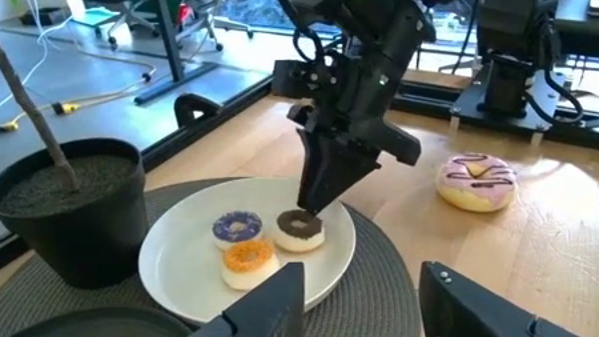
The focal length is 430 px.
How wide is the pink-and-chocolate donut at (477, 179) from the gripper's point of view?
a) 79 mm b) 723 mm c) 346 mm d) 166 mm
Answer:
a
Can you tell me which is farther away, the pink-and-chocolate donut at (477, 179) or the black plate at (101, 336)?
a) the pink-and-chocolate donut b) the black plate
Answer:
a
